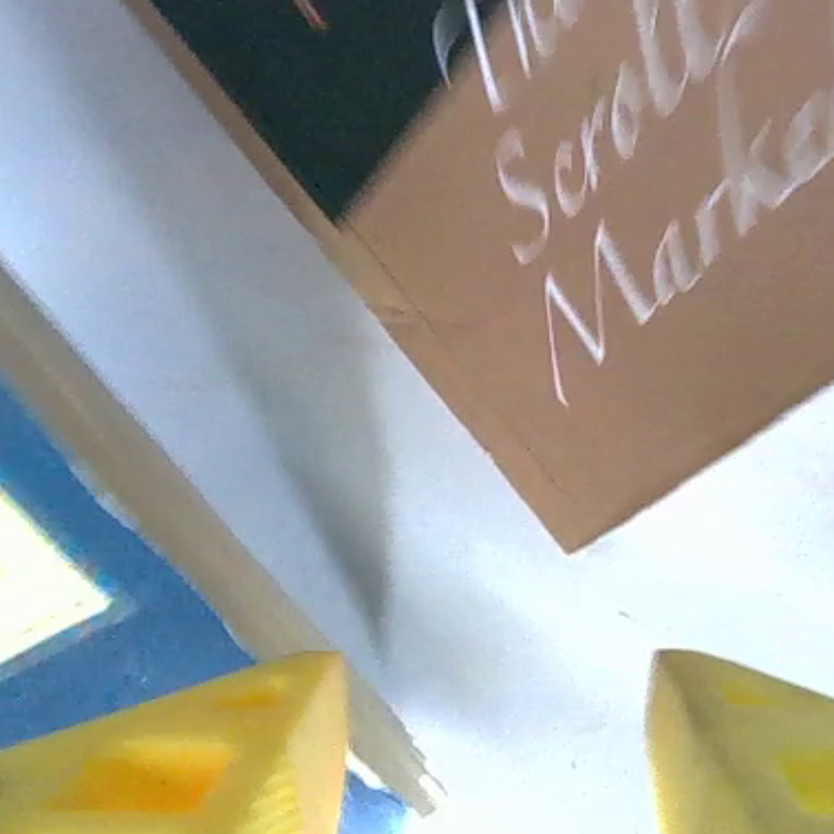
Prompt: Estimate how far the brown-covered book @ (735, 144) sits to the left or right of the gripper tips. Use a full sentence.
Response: With respect to the gripper tips, the lateral displacement of the brown-covered book @ (735, 144) is 2.8 centimetres right.

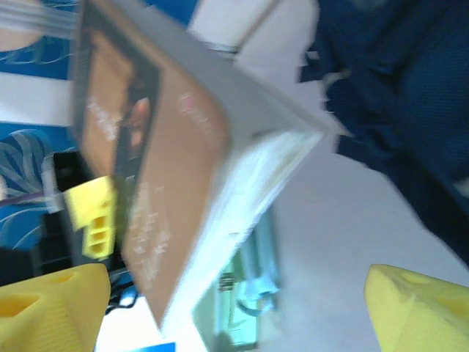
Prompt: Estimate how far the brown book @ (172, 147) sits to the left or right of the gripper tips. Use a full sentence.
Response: With respect to the gripper tips, the lateral displacement of the brown book @ (172, 147) is 2.9 centimetres left.

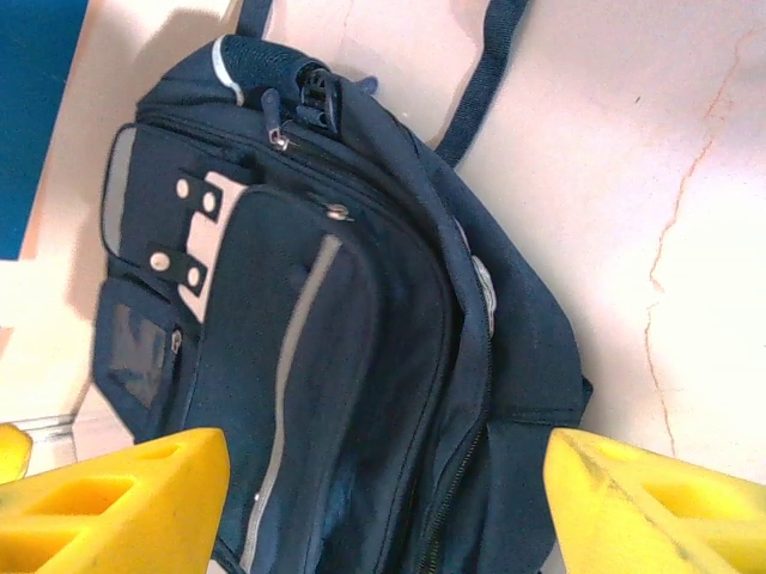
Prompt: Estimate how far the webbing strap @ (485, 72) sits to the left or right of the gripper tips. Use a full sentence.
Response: With respect to the gripper tips, the lateral displacement of the webbing strap @ (485, 72) is 5.9 centimetres right.

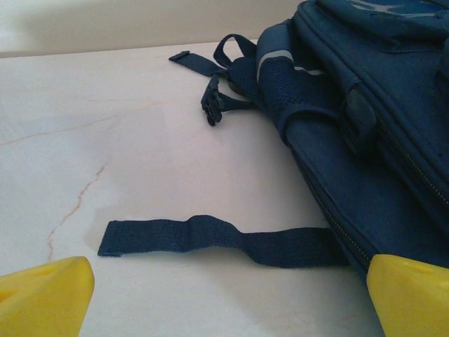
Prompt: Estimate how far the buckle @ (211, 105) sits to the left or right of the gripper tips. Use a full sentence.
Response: With respect to the gripper tips, the lateral displacement of the buckle @ (211, 105) is 1.6 centimetres left.

